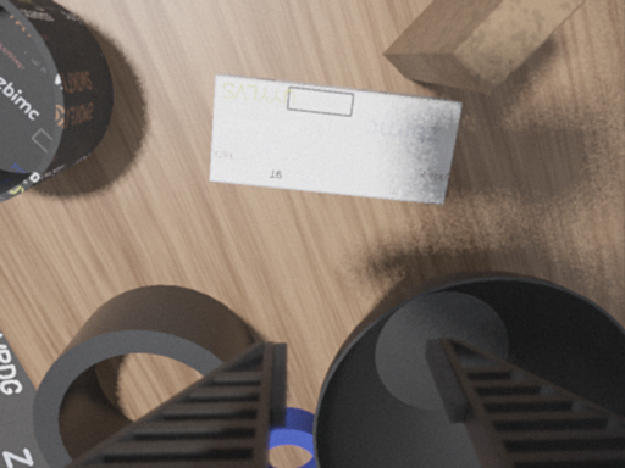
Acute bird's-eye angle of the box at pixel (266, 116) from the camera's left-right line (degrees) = 6
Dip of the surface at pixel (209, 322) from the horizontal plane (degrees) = 90
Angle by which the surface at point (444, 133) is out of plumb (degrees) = 90
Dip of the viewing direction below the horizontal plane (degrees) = 72
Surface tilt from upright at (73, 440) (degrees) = 0
